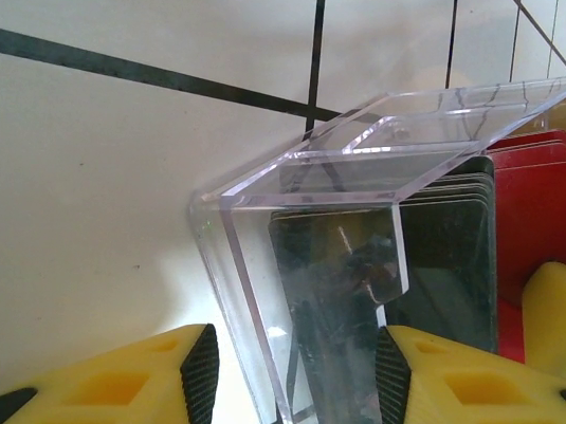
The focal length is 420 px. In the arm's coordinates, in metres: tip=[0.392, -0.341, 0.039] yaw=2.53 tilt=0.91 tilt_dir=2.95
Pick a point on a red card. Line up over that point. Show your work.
Red card: at (541, 197)
Where the gripper would land: (219, 311)
Offset right in the image ≈ 0.063 m
Offset up in the image ≈ 0.030 m
Image right, in the arm's axes = (cos(yaw), sin(yaw)) = (cos(2.53), sin(2.53)) = (-0.819, 0.574)
Image up, in the arm's axes = (-sin(yaw), cos(yaw)) = (-0.574, -0.819)
Move = offset right · image right + offset up · image up = 0.063 · (-0.819, 0.574) + 0.030 · (-0.574, -0.819) = (-0.069, 0.012) m
Target = tip + move = (0.392, -0.341) + (-0.069, 0.012) = (0.323, -0.329) m
Length of the move = √((-0.069)² + 0.012²) = 0.070 m
Already lined up (within 0.02 m)? 0.070 ≥ 0.02, so no
